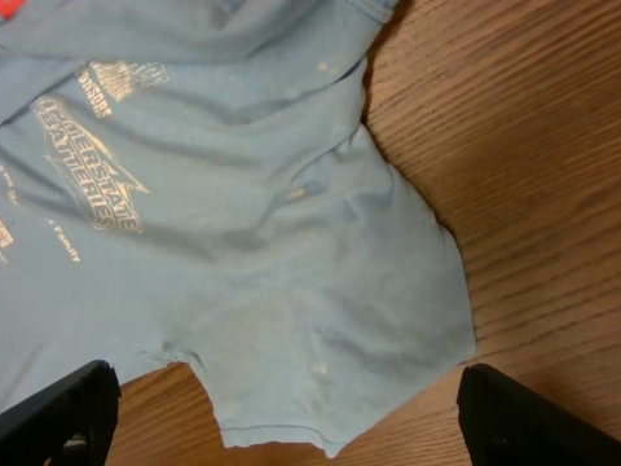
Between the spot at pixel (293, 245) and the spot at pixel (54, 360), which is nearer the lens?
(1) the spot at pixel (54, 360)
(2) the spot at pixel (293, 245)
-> (2)
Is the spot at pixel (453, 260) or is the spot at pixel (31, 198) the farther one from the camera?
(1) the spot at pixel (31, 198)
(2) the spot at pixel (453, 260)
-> (1)
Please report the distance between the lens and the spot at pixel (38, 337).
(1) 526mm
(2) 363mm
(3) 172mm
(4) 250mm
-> (2)
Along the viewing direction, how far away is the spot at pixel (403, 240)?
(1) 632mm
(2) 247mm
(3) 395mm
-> (2)
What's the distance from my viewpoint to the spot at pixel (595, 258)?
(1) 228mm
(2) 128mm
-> (1)
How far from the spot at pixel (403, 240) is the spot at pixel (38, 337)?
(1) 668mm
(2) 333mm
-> (2)
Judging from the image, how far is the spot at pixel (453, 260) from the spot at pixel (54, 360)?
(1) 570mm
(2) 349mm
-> (2)
